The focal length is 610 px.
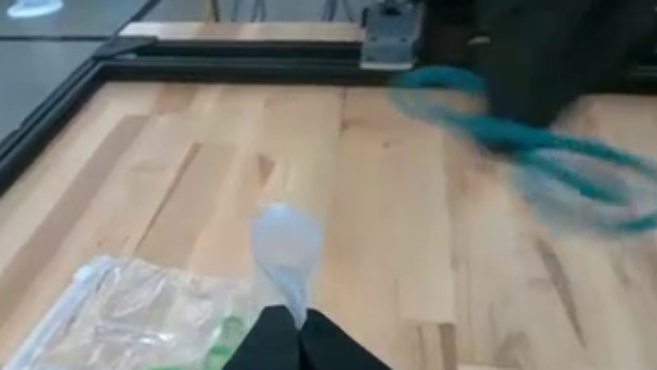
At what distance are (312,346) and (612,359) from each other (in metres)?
0.319

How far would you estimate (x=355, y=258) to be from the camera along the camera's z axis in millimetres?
421

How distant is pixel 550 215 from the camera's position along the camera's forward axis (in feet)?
1.527

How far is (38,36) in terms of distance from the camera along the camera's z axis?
2.974 m

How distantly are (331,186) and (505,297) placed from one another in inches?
6.44

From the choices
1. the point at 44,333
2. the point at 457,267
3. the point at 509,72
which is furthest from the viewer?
the point at 457,267

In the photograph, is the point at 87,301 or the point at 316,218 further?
the point at 316,218

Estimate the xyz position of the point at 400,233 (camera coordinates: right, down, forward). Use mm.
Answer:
(50, 36, 445)

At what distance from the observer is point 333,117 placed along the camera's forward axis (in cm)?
59.0

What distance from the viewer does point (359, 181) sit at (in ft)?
1.642

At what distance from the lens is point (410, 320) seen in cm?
37.5

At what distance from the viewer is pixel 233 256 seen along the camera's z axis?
0.421 meters

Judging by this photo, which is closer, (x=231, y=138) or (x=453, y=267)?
(x=453, y=267)

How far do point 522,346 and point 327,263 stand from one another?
0.428 feet

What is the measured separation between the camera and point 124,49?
0.689 metres

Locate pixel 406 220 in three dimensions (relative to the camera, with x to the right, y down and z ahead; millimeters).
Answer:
(55, 27, 458)

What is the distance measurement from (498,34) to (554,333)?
0.254 m
